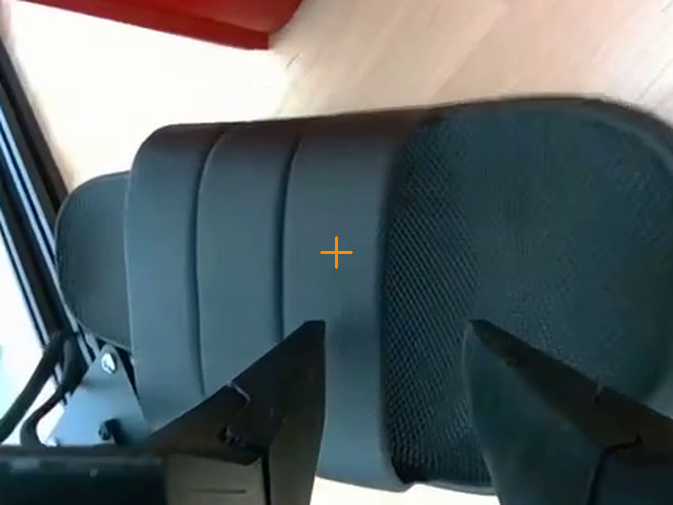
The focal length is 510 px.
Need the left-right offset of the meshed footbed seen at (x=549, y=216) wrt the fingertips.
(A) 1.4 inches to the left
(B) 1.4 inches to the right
B
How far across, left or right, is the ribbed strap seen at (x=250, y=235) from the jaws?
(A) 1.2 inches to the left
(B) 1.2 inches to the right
A
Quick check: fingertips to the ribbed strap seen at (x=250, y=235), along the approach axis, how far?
0.8 inches.
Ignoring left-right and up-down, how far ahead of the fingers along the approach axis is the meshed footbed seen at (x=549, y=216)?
0.3 inches.
